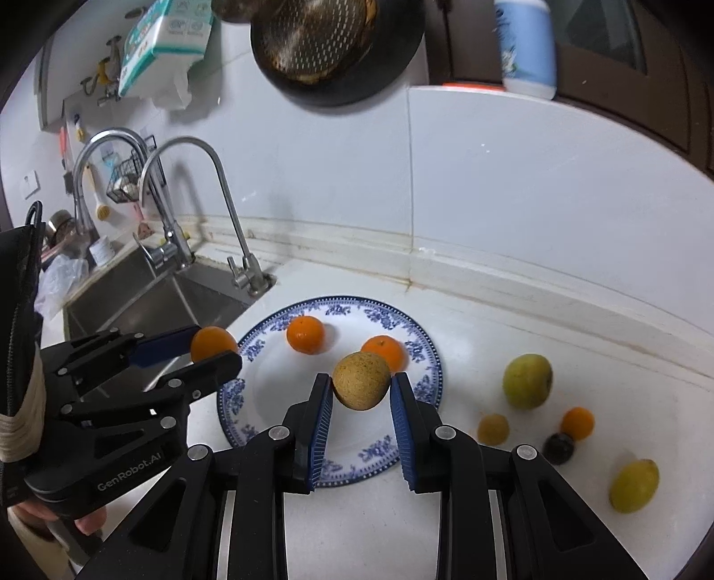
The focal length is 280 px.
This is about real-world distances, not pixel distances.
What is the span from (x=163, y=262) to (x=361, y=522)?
588 mm

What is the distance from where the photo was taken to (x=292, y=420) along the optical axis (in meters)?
0.08

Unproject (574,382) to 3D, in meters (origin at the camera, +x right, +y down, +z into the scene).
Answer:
(0.223, 0.078, 0.215)

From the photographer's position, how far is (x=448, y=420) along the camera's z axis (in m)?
0.21

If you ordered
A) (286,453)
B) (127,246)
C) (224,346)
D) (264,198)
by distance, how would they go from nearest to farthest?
(286,453) < (224,346) < (264,198) < (127,246)

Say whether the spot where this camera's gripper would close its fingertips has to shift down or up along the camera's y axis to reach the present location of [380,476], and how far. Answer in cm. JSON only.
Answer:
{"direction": "down", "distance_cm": 9.5}

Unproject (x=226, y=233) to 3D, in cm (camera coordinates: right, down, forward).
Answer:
(-28.3, -15.7, 51.9)

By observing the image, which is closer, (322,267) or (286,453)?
(286,453)

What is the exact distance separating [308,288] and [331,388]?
27.7cm

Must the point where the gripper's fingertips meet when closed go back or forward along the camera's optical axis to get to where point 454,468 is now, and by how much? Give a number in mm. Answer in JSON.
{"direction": "back", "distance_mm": 70}

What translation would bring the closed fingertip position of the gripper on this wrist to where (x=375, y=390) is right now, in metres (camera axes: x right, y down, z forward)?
(0.005, -0.002, -0.017)

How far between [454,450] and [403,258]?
0.30 meters

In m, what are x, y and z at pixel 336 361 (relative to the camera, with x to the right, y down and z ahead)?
(-0.024, 0.054, 0.274)

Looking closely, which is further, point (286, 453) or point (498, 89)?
point (498, 89)

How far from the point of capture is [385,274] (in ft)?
1.23

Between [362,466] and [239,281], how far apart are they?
0.998 ft

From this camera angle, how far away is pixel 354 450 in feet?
0.64

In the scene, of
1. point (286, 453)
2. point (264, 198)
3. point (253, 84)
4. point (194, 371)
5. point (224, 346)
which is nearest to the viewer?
point (286, 453)

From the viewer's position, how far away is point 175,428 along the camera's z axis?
0.08 m

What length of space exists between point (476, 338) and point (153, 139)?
0.83 m

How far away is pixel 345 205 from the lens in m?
0.35

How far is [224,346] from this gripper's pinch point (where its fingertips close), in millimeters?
92

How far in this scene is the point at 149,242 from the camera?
2.267 feet

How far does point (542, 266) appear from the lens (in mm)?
266

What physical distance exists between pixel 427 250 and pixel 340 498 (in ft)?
0.94

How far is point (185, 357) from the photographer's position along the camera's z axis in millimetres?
183
